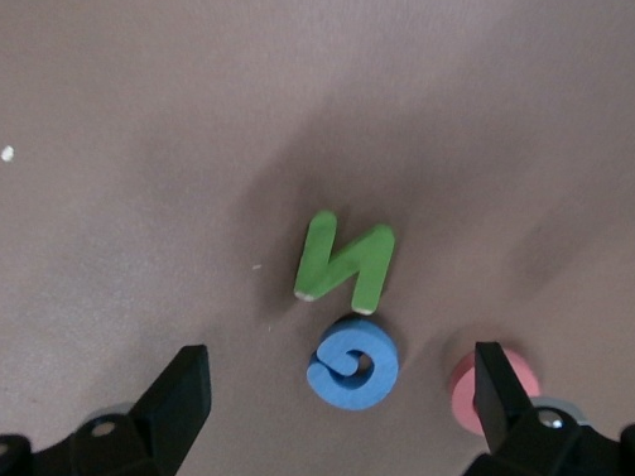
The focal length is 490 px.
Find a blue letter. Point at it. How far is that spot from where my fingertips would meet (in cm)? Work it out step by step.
Where the fingertips would meet: at (341, 355), depth ≈ 16.4 cm
Blue letter: at (352, 361), depth ≈ 17.4 cm
Forward = object depth − fingertip depth = 17.4 − 16.4 = 1.0 cm
Right of the fingertips ≈ 0.3 cm
Down from the fingertips ≈ 0.6 cm
Distance = √(forward² + right² + down²) = √(1.0² + 0.3² + 0.6²) = 1.2 cm
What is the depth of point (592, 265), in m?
0.179
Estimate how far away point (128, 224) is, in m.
0.168
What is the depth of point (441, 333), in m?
0.182
